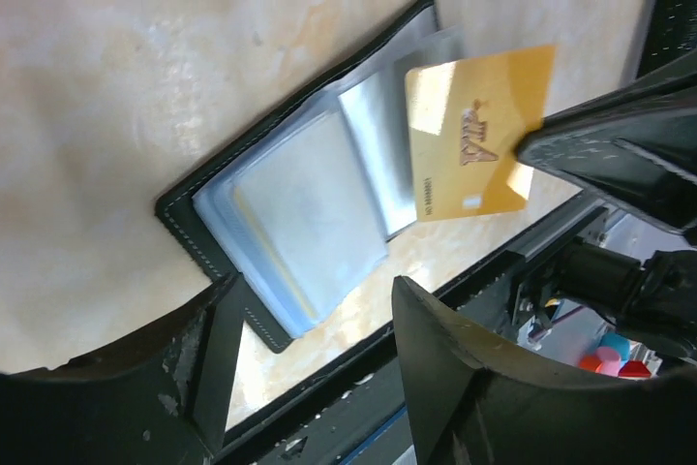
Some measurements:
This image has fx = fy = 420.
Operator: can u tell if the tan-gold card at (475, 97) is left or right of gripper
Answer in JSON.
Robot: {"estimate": "right"}
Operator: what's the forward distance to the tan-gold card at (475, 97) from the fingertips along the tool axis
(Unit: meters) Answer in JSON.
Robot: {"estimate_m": 0.07}
